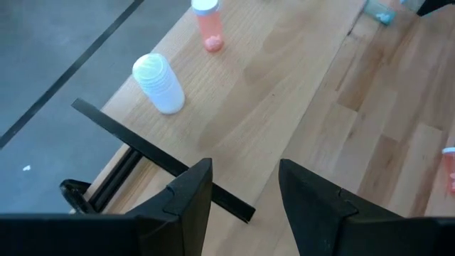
In the approach direction, what's the distance between the fingertips and the white bottle @ column 153, row 75, in cm? Number only.
Answer: 10.7
The pink bottle @ column 214, row 39 right of the gripper? Answer yes or no.
Answer: No.
Teleop question: on the wrist feed, do I drive up or down to aim at the white bottle @ column 153, row 75?
Answer: up
Q: lateral offset of the white bottle @ column 153, row 75 from the end effector's fingertips. I need it in cm.
Answer: 7.5 left
How big a vertical shift, in the gripper's own frame, aims the gripper at the pink bottle @ column 214, row 39, in cm?
Answer: 6.3 up
How deep is the pink bottle @ column 214, row 39 relative to the fingertips, in the gripper's pointing direction, in cm? Number only.
Answer: 18.5
